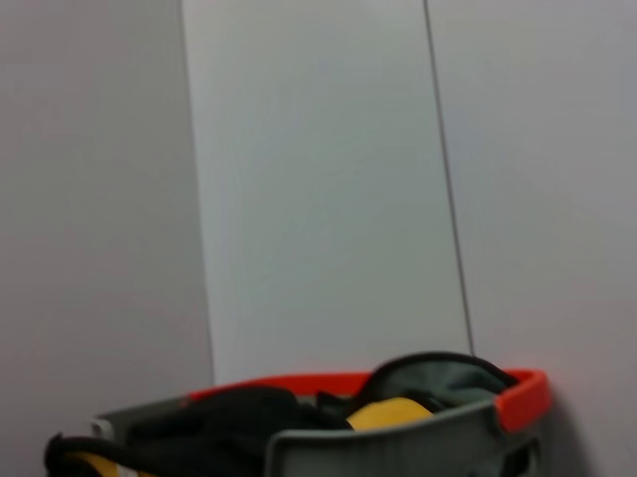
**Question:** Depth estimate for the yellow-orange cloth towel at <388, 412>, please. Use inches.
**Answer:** 21.4 inches.

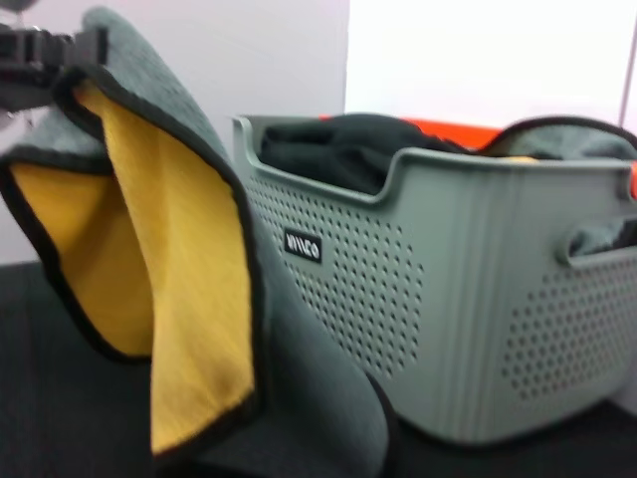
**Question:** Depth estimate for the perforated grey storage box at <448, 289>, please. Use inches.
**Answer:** 15.2 inches.

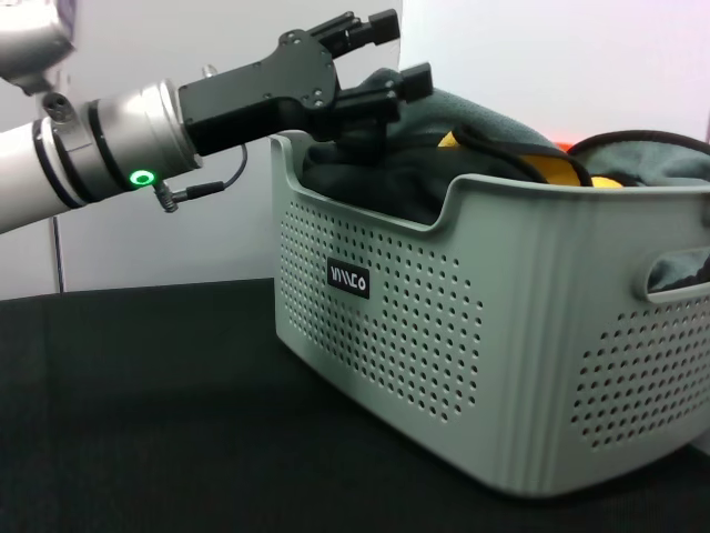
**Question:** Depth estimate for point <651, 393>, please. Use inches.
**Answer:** 17.1 inches.

